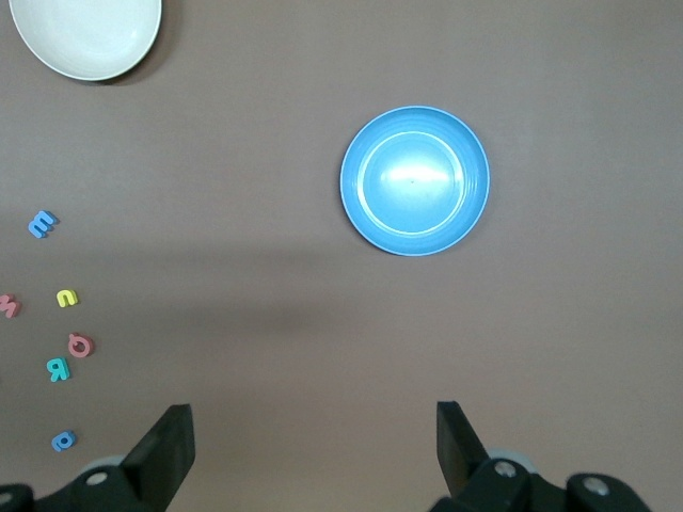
Where along the depth axis is the blue plate at <415, 178>, counting from the camera? Reply in plain English.
=> Approximately 563 millimeters.
Distance of the spot at pixel <576, 217> from the lens? Reply in plain English.
=> Approximately 567 millimeters.
Depth reading at the spot at pixel <269, 441>? Reply in plain English.
=> That's 624 millimeters.
what is distance of the spot at pixel <8, 194> to the camera
Reply in plain English.
=> Roughly 589 millimeters.
Find the depth of the spot at pixel <382, 164>. Reply in plain English.
=> Roughly 562 millimeters.
So how far is the blue plate at <415, 178> from the spot at pixel <382, 164>? Reply in plain English.
=> ~49 millimeters
the depth at the spot at pixel <190, 270>? Reply in plain English.
=> Close to 595 millimeters.
